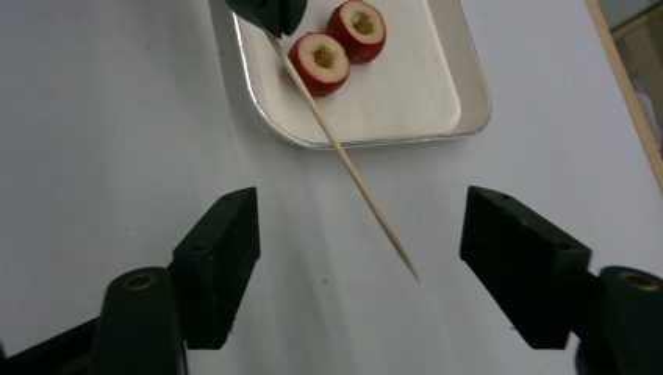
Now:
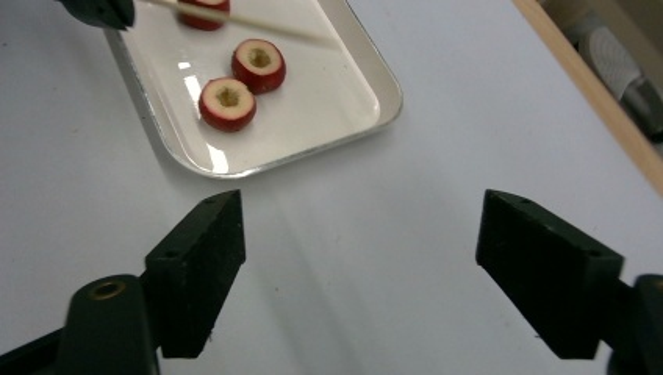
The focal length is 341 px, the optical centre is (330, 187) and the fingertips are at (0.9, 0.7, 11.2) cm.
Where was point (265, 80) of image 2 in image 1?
[362, 49]
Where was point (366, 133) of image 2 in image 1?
[443, 137]
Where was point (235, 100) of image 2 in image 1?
[328, 62]
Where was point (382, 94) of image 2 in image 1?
[467, 99]
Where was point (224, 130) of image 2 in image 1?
[309, 92]
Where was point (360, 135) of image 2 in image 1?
[436, 137]
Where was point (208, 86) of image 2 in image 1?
[305, 38]
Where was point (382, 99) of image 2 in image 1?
[465, 104]
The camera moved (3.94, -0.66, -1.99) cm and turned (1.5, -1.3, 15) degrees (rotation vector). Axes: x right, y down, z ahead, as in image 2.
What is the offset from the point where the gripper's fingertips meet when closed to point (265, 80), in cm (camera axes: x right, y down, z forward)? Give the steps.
Same point in image 1: (362, 49)
Lens distortion: small
With the camera's turn undone = (362, 49) rotated by (-1.5, 1.3, -15) degrees = (334, 55)
Parallax in x = 334 − 265 = 69 px
Pixels from centre = 334 − 330 = 4 px
Depth = (focal length × move right − pixels from centre × move ahead) / parallax = (341 × 3.94 − 4 × (-1.99)) / 69 = (1343.54 − (-7.96)) / 69 = 1351.5 / 69 = 19.6 cm
Right of the camera = (x − centre x) × depth / focal length = (265 − 330) × 19.6 / 341 = -3.7 cm
Down from the camera = (y − centre y) × depth / focal length = (80 − 187) × 19.6 / 341 = -6.2 cm
Offset = (right, down, depth) − fingertips = (-3.7, -6.2, 19.6) − (0.9, 0.7, 11.2) = (-4.6, -6.9, 8.4) cm
Between the fingers? no
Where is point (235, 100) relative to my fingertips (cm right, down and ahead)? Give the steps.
Same point in image 1: (328, 62)
Lens distortion: small
With the camera's turn undone = (328, 62) rotated by (-1.5, 1.3, -15) degrees = (305, 76)
Parallax in x = 305 − 235 = 70 px
Pixels from centre = 305 − 330 = -25 px
Depth = (focal length × move right − pixels from centre × move ahead) / parallax = (341 × 3.94 − (-25) × (-1.99)) / 70 = (1343.54 − 49.75) / 70 = 1293.79 / 70 = 18.5 cm
Right of the camera = (x − centre x) × depth / focal length = (235 − 330) × 18.5 / 341 = -5.2 cm
Down from the camera = (y − centre y) × depth / focal length = (100 − 187) × 18.5 / 341 = -4.7 cm
Offset = (right, down, depth) − fingertips = (-5.2, -4.7, 18.5) − (0.9, 0.7, 11.2) = (-6.1, -5.4, 7.3) cm
Between the fingers? no
